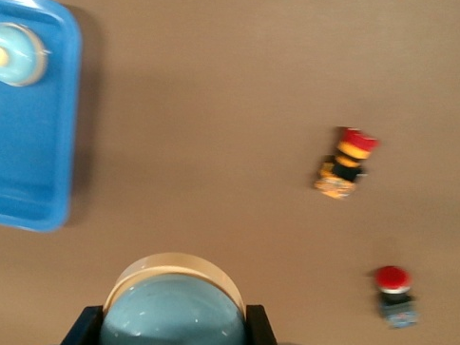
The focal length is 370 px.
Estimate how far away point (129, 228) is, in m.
0.476
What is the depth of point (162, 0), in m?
0.381
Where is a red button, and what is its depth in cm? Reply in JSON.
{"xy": [392, 279], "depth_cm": 45.8}
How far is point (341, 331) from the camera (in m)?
0.516
